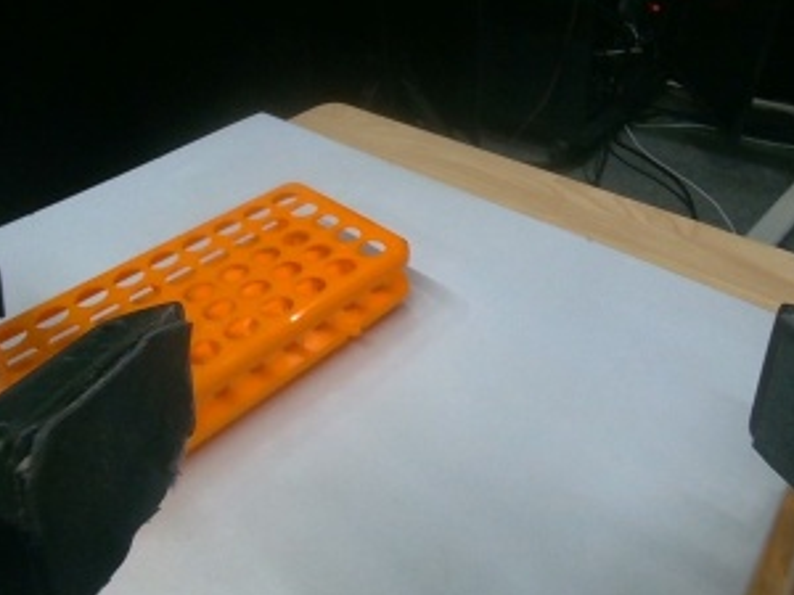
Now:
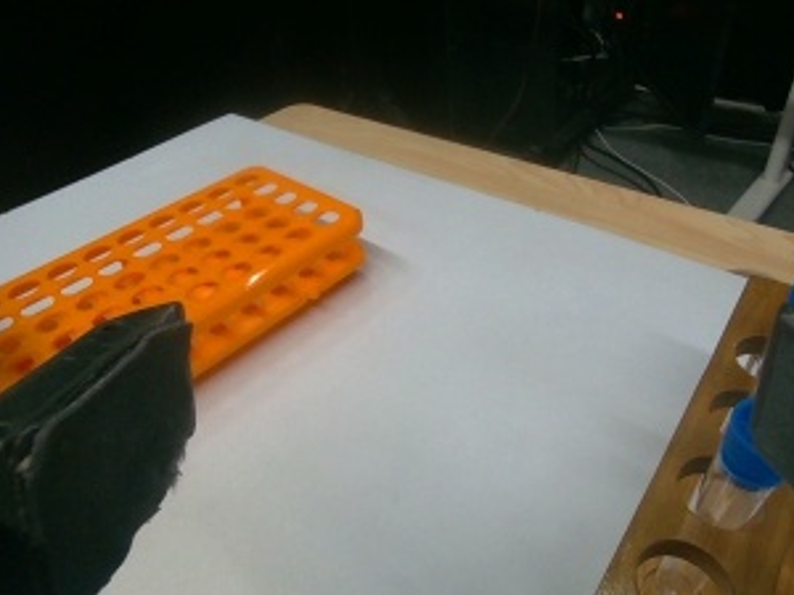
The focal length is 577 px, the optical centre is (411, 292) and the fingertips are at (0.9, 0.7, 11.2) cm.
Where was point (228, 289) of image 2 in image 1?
[270, 326]
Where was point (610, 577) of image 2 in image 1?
out of view
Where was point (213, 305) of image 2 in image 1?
[253, 343]
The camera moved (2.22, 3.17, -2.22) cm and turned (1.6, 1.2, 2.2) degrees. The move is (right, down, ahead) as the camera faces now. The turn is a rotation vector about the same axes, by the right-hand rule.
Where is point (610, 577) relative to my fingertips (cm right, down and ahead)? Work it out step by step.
In image 1: out of view, so can't triangulate
Depth ≈ 14.4 cm
Right of the camera = (x - centre x) * depth / focal length = (610 - 411) * 14.4 / 577 = 5.0 cm
Down from the camera = (y - centre y) * depth / focal length = (577 - 292) * 14.4 / 577 = 7.1 cm
From the fingertips = (right, down, depth) - fingertips = (5.0, 7.1, 14.4) - (0.9, 0.7, 11.2) = (4.1, 6.4, 3.2) cm
Would closing now pinch that exact spot? no
